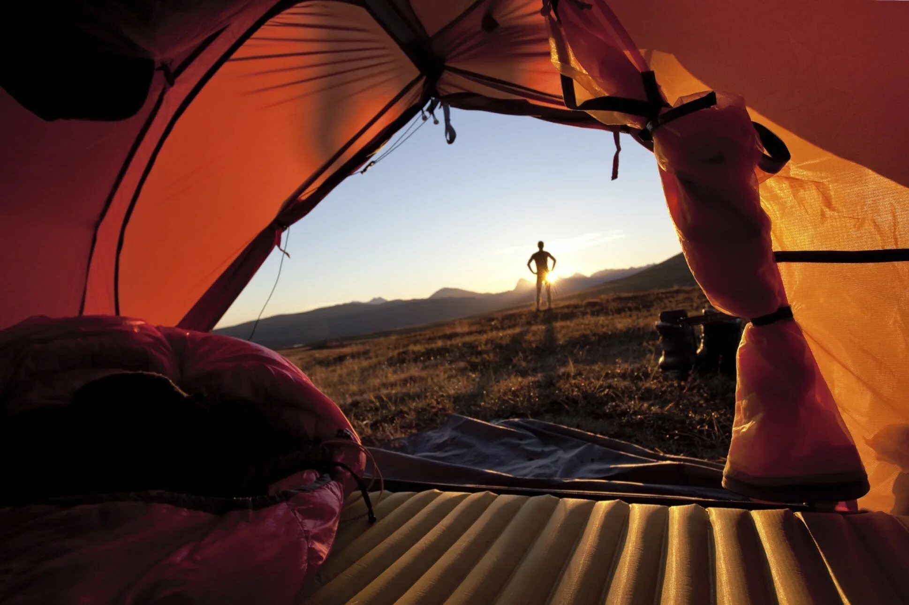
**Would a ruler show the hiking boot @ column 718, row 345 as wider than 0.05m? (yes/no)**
yes

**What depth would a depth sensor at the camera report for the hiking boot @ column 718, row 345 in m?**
about 1.89m

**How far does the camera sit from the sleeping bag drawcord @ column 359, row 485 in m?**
about 1.11m

